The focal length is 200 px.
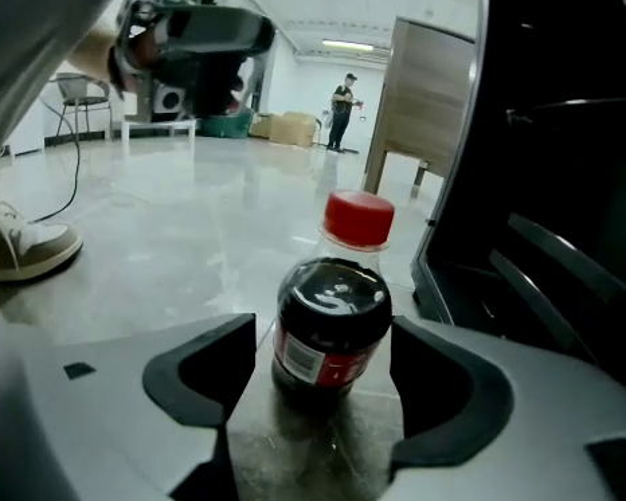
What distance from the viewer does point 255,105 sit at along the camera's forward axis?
4.26 meters

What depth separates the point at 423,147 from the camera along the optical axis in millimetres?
691

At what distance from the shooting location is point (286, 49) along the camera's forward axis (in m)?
3.84

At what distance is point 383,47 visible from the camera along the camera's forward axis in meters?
3.31

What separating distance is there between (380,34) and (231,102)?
5.58 metres

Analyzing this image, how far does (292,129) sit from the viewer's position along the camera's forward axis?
10.694 ft

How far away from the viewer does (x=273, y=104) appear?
447.8cm

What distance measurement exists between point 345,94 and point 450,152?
12.165 feet

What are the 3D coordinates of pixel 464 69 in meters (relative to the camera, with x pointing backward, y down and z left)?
(-0.482, -0.701, -0.605)

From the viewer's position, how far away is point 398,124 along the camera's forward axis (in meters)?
0.67

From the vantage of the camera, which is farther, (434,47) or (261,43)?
(434,47)

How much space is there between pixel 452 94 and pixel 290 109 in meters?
6.02

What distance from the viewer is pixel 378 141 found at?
732mm

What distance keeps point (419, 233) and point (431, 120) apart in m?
0.51

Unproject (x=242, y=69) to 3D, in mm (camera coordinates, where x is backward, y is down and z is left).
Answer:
(-120, -143, 60)

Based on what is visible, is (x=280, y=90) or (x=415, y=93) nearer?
(x=415, y=93)

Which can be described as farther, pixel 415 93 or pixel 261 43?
pixel 415 93
